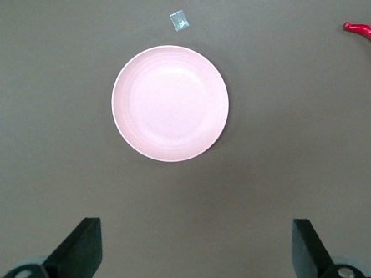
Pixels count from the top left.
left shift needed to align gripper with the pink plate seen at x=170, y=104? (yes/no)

Yes

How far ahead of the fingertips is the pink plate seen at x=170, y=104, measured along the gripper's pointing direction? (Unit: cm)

40 centimetres

